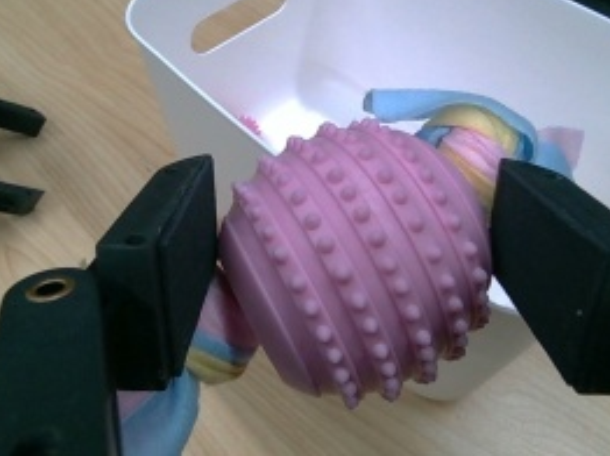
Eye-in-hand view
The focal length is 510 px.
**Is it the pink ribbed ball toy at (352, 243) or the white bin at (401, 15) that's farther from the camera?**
the white bin

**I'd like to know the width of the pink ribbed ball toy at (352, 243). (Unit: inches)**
1.9 inches

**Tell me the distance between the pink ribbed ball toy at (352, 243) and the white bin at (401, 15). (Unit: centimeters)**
29.9 centimeters

